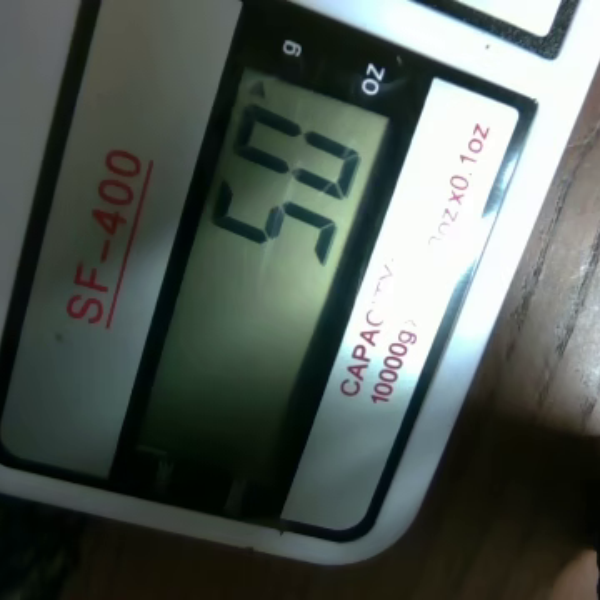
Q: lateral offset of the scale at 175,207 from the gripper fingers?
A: 21 millimeters to the left
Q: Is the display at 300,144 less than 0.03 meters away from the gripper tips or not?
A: No
